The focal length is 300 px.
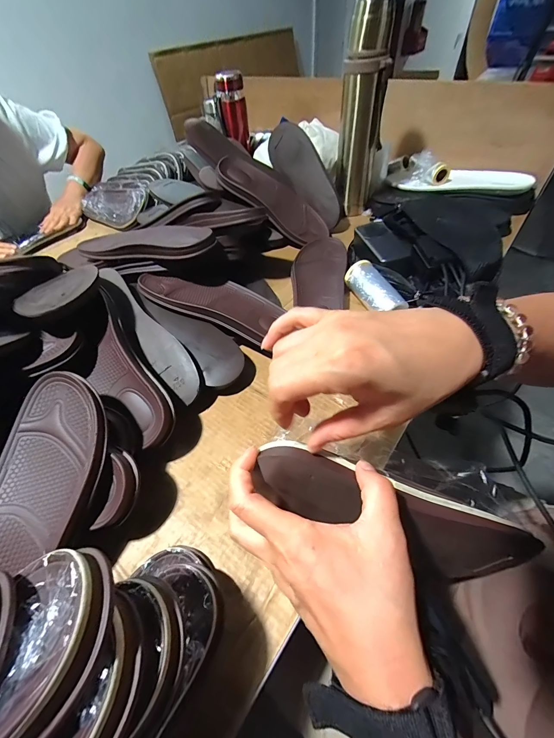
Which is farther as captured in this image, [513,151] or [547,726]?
[513,151]

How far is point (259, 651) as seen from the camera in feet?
0.80

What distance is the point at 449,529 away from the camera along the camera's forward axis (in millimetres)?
235

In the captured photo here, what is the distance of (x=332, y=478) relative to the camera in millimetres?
217

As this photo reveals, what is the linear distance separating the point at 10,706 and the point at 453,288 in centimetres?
57.8

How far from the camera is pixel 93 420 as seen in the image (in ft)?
0.93

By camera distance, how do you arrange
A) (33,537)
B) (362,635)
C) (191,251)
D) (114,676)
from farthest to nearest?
(191,251)
(33,537)
(362,635)
(114,676)

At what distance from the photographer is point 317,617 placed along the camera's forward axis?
174 mm

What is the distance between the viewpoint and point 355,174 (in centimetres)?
66.2

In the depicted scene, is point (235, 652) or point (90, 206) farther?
point (90, 206)

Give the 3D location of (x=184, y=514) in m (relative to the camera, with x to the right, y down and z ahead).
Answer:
(-0.097, 0.153, 0.310)

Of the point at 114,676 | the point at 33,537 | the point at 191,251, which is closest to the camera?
the point at 114,676

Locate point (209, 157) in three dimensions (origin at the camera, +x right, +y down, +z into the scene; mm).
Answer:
(-141, -437, 621)

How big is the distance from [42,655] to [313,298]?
1.549 ft

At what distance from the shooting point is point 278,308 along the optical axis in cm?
46.1

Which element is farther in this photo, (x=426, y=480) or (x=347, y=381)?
(x=426, y=480)

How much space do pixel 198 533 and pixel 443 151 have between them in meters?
0.93

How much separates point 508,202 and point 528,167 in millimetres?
113

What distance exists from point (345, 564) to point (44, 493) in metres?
0.27

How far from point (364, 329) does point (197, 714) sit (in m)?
0.31

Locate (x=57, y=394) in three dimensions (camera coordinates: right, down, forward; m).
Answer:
(-0.220, 0.026, 0.295)

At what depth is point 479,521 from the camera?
23.6 cm

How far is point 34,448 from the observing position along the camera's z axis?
0.28 meters
